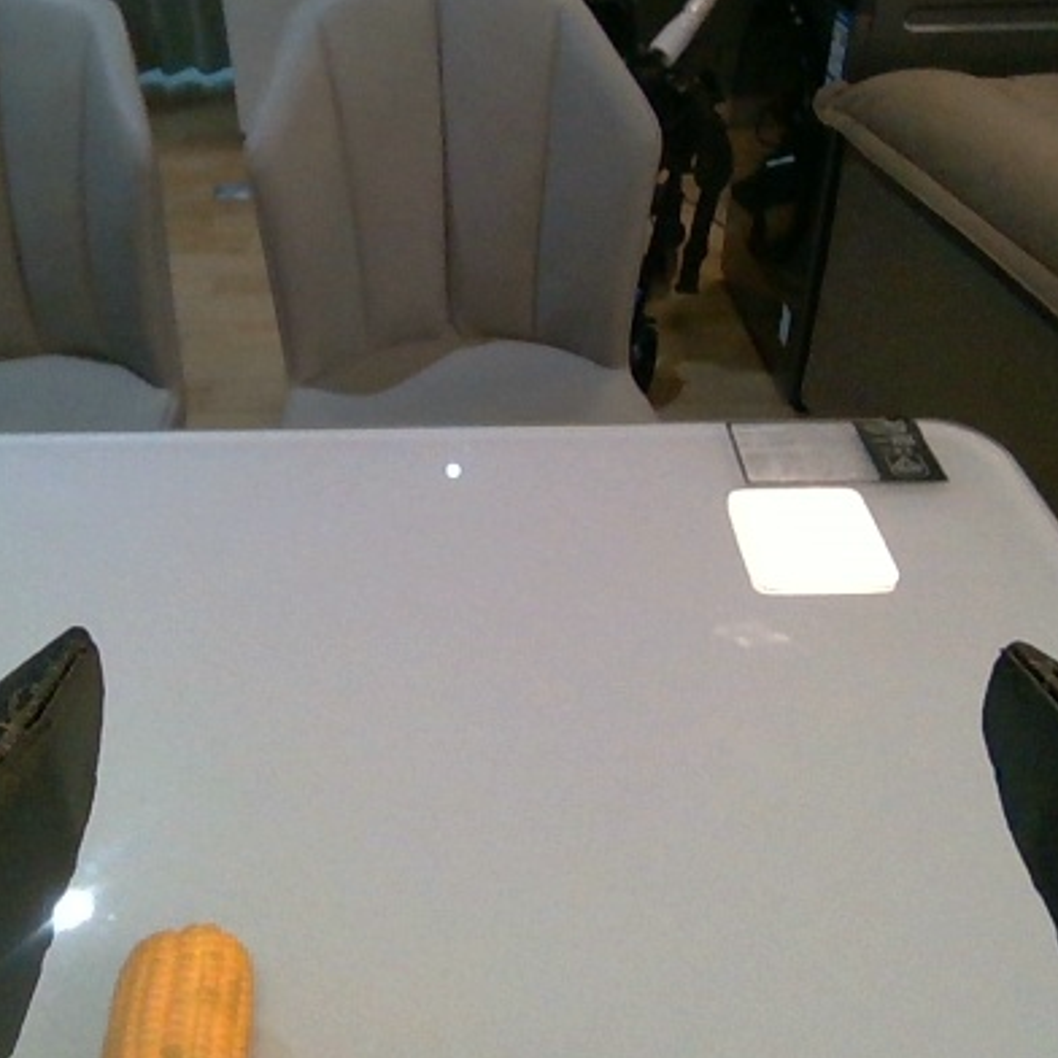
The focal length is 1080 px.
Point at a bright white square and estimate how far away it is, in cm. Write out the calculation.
Location: (811, 541)
Edge pixels: (739, 544), (882, 538)
Apparent size = √((882 - 739)² + (544 - 538)²) = 143 px
Real size ≈ 9.4 cm
Distance from the camera = focal length × real size / apparent size = 1080 × 9.4 / 143 = 71.0 cm
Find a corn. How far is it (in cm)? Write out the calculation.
Location: (187, 986)
Edge pixels: (114, 995), (252, 995)
Apparent size = 252 - 114 = 138 px
Real size ≈ 4.8 cm
Distance from the camera = focal length × real size / apparent size = 1080 × 4.8 / 138 = 37.6 cm
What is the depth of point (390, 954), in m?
0.445
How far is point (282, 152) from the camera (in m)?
1.073
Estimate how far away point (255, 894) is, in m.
0.468
